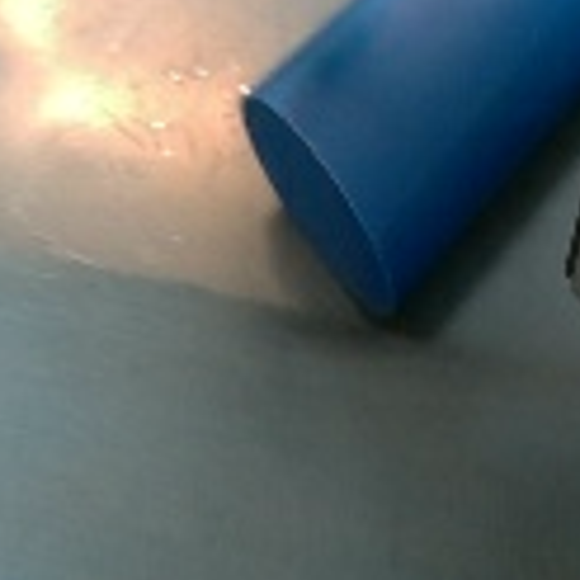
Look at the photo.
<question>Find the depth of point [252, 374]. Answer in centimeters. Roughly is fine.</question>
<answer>14</answer>
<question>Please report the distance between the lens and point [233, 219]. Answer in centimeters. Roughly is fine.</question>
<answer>19</answer>
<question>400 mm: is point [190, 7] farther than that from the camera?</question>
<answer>nope</answer>
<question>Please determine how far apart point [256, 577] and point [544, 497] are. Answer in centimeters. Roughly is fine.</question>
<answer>5</answer>
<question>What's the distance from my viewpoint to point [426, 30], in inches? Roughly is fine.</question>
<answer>6</answer>
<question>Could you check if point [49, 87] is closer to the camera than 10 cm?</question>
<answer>nope</answer>
